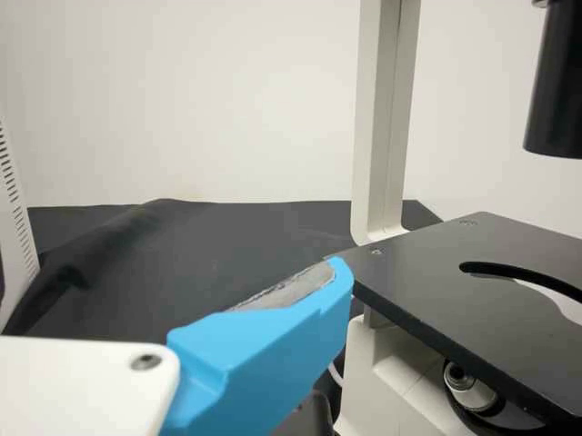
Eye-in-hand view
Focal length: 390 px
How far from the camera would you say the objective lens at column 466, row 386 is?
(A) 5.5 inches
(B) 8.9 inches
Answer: B
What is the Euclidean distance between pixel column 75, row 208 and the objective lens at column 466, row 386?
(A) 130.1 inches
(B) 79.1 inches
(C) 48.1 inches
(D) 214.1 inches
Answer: C
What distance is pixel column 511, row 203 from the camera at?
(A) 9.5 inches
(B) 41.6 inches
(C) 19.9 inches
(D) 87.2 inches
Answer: B
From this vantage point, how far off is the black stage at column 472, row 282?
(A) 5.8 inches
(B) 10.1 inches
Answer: B
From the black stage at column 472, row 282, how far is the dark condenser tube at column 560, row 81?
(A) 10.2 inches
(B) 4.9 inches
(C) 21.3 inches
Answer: B
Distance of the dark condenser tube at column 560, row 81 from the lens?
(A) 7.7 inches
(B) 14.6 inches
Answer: A
